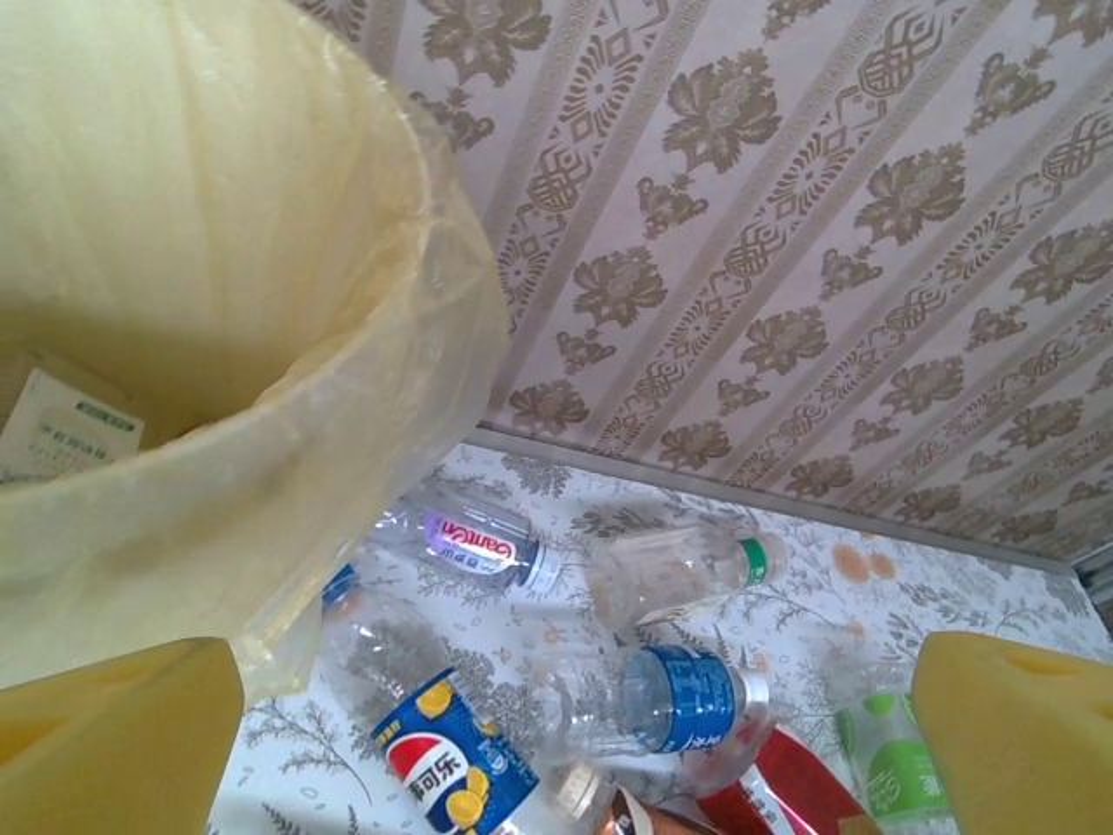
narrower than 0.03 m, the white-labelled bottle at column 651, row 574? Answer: no
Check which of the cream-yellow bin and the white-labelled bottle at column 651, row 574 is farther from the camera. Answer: white-labelled bottle
